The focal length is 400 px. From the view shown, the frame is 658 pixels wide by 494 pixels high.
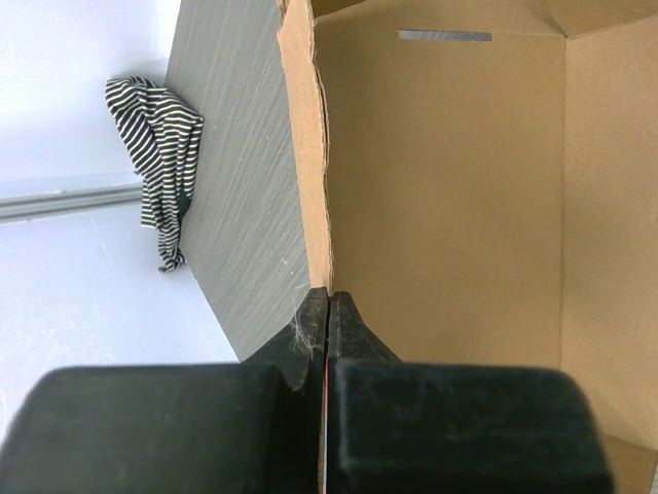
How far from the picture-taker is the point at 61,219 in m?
0.715

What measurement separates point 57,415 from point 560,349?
1.035 ft

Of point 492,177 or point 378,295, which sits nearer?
point 378,295

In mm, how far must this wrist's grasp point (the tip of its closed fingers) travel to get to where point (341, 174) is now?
71

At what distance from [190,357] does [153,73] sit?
46.4 centimetres

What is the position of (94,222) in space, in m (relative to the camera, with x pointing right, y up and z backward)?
(-0.438, 0.049, -0.743)

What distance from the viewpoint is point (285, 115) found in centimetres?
43.8

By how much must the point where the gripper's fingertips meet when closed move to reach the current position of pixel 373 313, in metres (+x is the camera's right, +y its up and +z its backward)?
(0.025, -0.017, -0.062)

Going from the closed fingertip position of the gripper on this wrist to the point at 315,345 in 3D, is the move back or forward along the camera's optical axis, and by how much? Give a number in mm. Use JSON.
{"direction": "back", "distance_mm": 57}

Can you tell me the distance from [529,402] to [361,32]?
0.632ft

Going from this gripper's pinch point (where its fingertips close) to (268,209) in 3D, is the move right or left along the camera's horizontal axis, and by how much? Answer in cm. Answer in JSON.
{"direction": "left", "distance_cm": 7.3}

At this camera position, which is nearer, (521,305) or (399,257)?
(399,257)

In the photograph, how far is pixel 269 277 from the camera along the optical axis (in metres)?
0.532

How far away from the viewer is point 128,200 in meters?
0.795

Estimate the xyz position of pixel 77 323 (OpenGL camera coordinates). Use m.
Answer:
(-0.398, -0.118, -0.629)

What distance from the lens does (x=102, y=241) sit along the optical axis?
0.729m

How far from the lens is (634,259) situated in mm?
232

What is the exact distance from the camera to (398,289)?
0.713 feet

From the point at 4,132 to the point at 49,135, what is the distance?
0.056m

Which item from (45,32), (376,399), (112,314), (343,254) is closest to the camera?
(376,399)

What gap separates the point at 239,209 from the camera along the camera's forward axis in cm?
55.0

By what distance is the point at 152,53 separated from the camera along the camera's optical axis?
23.79 inches

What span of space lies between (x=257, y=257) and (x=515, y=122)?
1.246ft

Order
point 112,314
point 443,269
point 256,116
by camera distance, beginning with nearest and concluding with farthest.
1. point 443,269
2. point 256,116
3. point 112,314

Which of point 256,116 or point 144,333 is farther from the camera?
point 144,333

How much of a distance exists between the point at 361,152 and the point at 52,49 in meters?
0.552

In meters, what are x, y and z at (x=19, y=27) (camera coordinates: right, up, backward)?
(-0.383, 0.273, -0.492)
